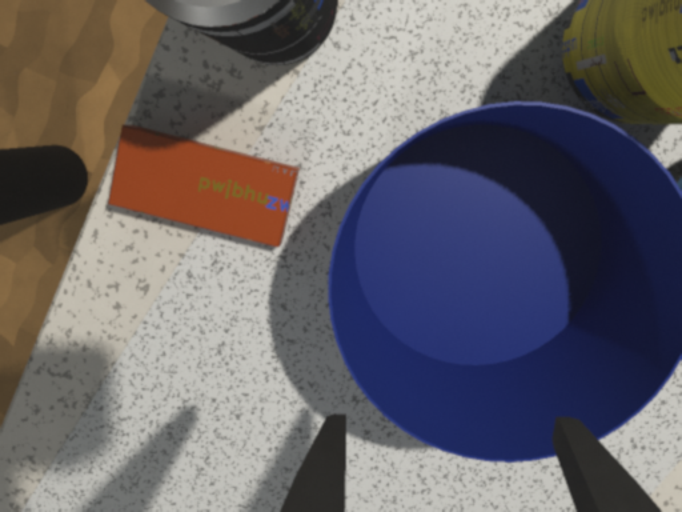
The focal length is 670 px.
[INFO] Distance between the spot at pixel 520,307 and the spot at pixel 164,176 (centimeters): 17.1
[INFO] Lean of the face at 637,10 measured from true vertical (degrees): 0
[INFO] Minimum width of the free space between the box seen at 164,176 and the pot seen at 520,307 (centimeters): 3.0
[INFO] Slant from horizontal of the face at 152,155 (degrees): 0
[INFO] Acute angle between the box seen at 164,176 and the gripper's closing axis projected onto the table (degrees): 14
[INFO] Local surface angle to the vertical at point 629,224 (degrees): 6
